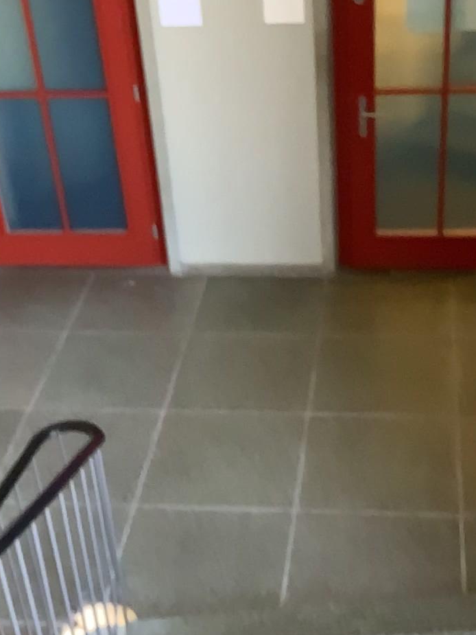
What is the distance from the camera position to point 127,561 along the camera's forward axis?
4.67 m

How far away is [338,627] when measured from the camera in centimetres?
410

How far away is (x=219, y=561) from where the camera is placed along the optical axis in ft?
15.1

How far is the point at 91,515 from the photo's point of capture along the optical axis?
134 inches
